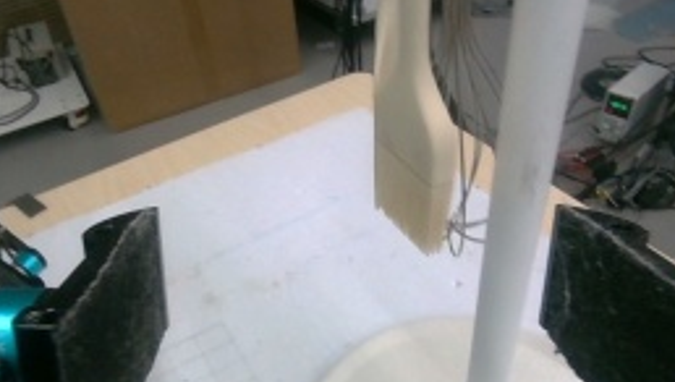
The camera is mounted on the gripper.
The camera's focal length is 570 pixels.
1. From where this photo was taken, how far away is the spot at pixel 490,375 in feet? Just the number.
0.8
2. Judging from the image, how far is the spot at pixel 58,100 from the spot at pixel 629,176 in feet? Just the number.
5.9
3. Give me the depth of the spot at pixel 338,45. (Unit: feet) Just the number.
7.5
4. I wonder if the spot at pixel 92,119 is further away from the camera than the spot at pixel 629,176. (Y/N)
Y
